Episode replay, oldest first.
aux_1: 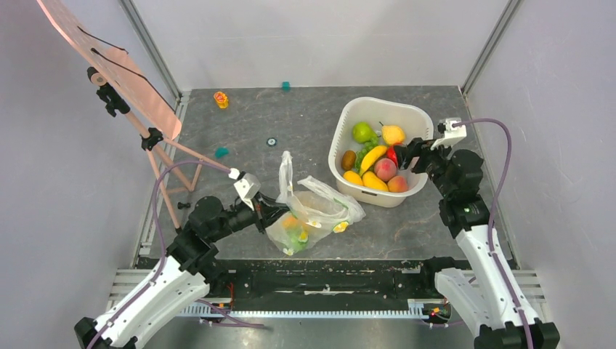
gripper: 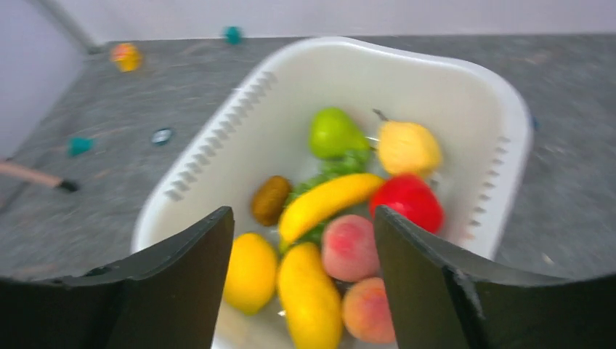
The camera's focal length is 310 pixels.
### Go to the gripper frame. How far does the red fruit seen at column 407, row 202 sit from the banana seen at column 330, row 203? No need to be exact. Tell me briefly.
Approximately 81 millimetres.

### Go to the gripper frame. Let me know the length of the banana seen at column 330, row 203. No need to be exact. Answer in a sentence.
My estimate is 131 millimetres.

